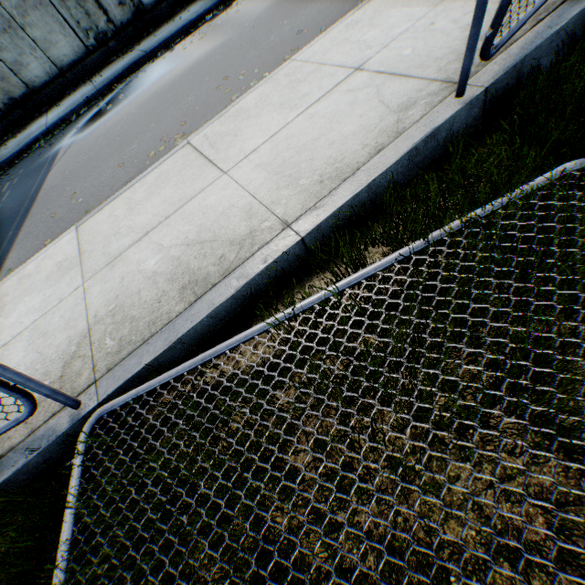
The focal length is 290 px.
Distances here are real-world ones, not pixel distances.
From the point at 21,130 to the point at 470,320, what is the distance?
15.1m

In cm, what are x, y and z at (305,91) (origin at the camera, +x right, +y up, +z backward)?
(16, 236, -344)

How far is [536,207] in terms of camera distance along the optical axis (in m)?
1.60

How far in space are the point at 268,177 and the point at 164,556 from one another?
274 cm

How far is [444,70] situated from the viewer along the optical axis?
2.61m

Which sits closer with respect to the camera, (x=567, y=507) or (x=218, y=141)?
(x=567, y=507)

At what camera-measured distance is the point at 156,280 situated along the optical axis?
8.51 feet

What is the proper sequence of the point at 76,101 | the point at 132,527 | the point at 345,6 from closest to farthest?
the point at 132,527
the point at 345,6
the point at 76,101

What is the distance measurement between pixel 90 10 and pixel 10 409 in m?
13.5

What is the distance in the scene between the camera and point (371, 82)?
298 cm

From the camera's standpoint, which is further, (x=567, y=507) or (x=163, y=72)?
(x=163, y=72)

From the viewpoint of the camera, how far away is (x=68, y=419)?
211 centimetres

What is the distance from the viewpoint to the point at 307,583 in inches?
44.1

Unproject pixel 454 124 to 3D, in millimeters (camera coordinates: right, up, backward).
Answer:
(1297, 1341, -2338)

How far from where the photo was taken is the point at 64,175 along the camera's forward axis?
611 centimetres

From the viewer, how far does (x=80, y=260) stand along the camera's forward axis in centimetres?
336

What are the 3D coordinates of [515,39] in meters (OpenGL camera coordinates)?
(1.87, 2.12, -2.45)

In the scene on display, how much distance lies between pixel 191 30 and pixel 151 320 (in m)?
10.9

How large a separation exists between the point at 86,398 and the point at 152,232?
1677mm

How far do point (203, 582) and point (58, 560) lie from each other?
2.59 feet

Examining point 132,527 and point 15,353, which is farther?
point 15,353

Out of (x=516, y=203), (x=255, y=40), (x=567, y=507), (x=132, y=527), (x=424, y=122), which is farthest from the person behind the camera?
(x=255, y=40)

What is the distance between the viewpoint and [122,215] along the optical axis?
11.7 ft
